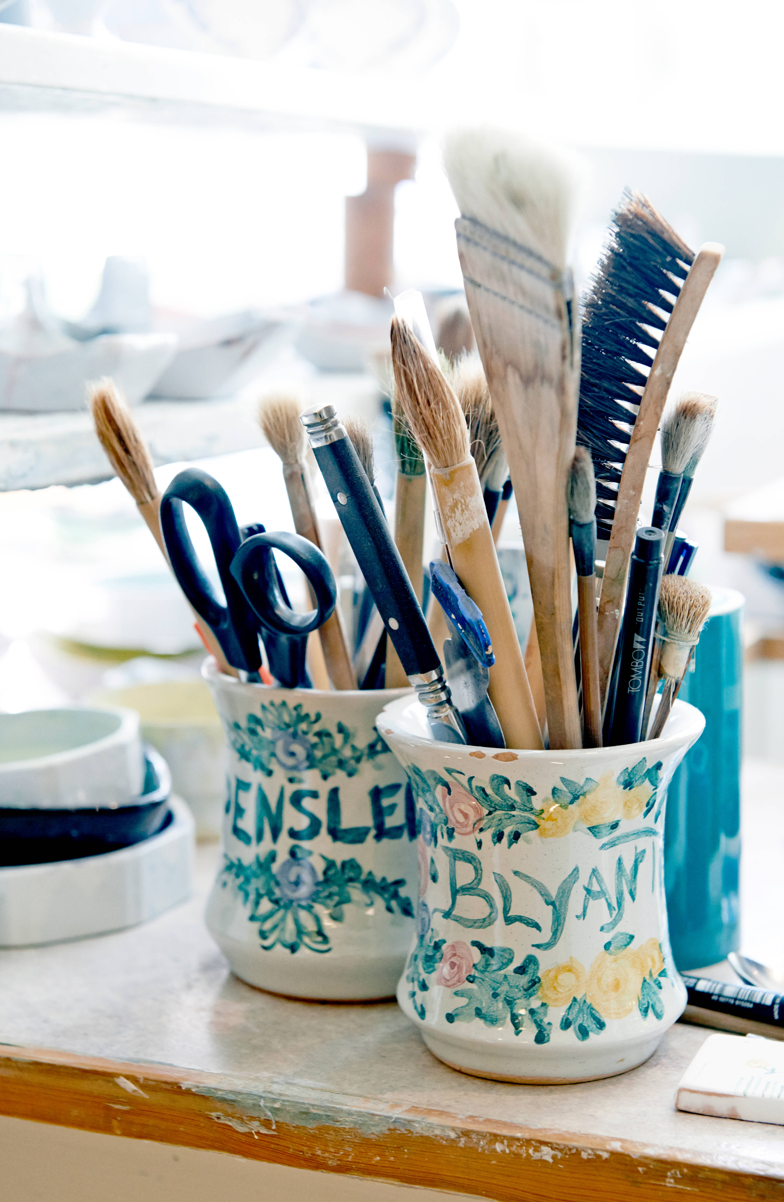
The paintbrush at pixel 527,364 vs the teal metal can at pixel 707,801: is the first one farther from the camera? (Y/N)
N
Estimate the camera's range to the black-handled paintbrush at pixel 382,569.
approximately 60.4 centimetres
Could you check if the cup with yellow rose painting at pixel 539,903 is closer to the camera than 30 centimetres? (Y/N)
N
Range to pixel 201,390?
approximately 89.8 centimetres
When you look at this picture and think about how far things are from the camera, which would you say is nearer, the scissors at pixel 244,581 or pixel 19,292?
the scissors at pixel 244,581
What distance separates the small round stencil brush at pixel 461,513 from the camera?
approximately 57.7 centimetres
